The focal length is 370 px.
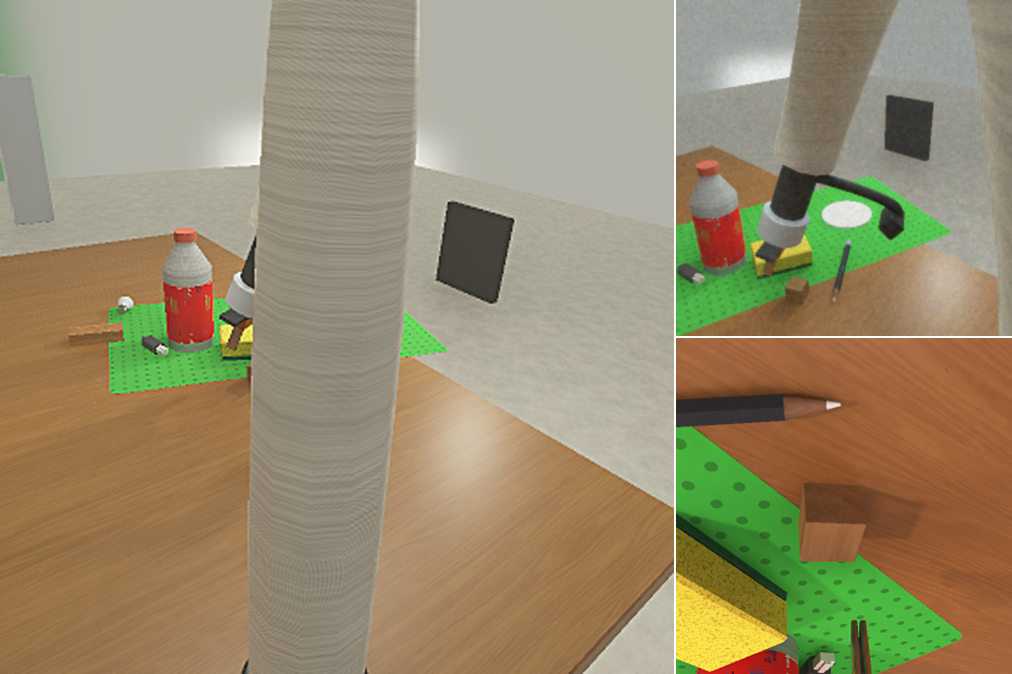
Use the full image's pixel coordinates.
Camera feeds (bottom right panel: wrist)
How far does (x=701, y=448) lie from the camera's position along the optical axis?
0.464 feet

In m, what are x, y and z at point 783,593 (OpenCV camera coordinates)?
(-0.035, 0.051, 0.210)

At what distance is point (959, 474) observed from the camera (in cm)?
16.8

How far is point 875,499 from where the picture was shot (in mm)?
173

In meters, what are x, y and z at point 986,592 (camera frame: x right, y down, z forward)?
(0.095, 0.058, 0.246)

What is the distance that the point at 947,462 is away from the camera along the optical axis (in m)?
0.16

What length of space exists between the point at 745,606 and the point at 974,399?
13.7 cm

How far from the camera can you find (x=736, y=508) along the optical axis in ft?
0.54

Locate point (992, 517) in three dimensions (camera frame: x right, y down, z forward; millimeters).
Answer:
(77, 6, 192)

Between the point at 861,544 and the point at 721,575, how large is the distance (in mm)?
72

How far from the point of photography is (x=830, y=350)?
122 millimetres

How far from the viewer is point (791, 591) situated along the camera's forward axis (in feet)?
0.71

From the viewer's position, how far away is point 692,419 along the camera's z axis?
0.401ft

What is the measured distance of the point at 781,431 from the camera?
0.14 m
